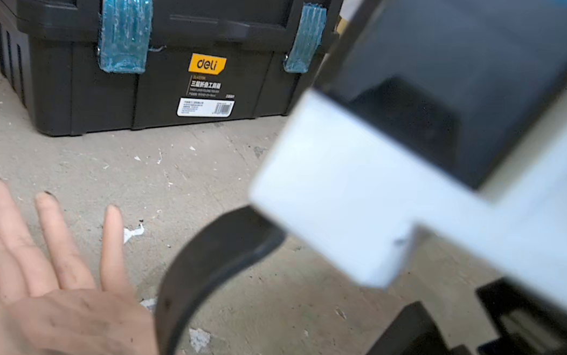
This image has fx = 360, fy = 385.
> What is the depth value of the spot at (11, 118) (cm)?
32.0
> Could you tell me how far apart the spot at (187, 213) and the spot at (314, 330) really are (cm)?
13.4
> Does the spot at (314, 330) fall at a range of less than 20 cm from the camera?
nope
